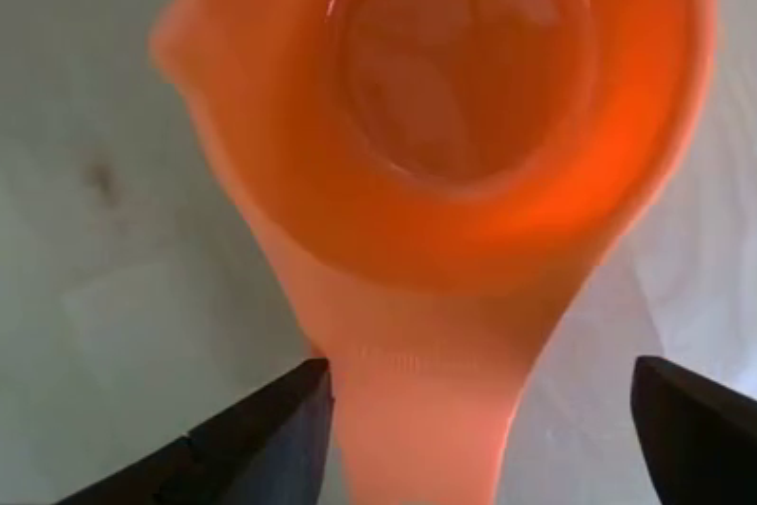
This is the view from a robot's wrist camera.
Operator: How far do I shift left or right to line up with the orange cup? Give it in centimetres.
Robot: 0.6 cm left
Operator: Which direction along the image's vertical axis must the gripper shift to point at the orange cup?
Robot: up
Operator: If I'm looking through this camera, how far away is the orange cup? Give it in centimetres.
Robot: 12.4 cm
